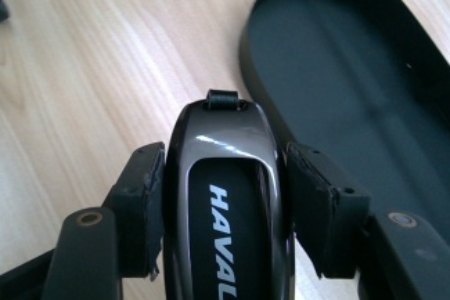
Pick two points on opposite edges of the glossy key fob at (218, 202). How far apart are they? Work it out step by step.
Physical size: about 3.4 cm
Endpoints: (165, 202), (281, 202)
Size in the image = 281 - 165 = 116 px
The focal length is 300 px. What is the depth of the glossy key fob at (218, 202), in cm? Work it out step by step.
Depth = focal length * physical size / size in the image = 300 * 3.4 / 116 = 8.8 cm
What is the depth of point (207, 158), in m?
0.088
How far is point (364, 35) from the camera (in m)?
0.279
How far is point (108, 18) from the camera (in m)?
0.249
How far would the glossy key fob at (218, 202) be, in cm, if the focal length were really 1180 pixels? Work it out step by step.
Depth = focal length * physical size / size in the image = 1180 * 3.4 / 116 = 34.6 cm
